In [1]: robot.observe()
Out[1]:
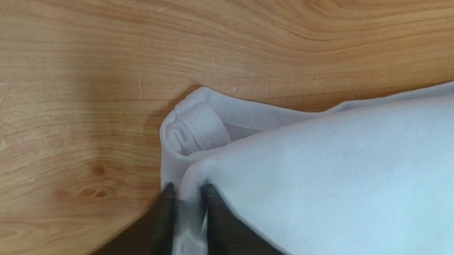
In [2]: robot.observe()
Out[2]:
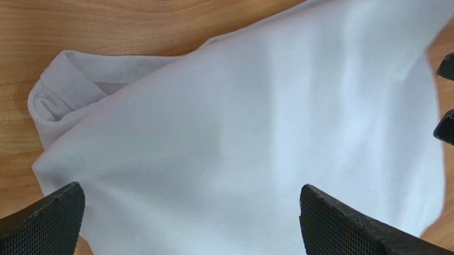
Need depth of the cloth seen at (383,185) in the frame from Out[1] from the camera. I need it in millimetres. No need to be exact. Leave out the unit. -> 178
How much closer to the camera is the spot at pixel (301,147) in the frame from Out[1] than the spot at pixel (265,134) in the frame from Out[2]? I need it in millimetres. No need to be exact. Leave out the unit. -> 31
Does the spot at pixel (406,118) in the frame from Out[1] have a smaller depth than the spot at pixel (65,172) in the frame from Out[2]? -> No
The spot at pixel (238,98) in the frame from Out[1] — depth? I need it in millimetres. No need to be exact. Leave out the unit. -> 170
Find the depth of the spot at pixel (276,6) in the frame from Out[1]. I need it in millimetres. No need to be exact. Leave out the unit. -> 166
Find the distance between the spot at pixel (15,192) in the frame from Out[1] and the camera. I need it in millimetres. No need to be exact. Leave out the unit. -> 149
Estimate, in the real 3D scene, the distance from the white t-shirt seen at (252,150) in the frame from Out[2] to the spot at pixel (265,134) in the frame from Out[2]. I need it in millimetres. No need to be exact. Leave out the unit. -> 11
